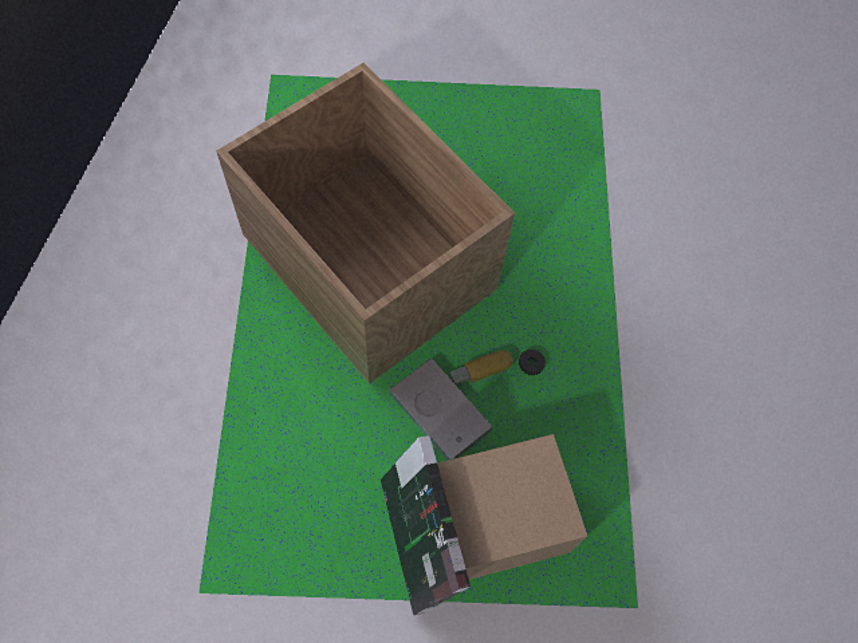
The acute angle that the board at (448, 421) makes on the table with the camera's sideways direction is 50 deg.
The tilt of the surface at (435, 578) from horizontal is 72 deg.
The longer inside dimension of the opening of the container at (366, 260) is 18.2cm.
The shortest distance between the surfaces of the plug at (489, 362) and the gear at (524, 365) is 0.6cm.
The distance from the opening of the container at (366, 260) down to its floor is 12.4cm.
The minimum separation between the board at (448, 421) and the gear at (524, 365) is 5.8cm.
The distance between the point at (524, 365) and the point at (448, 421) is 8.8cm.
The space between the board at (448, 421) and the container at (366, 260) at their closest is 1.9cm.
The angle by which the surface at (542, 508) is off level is 0 deg.
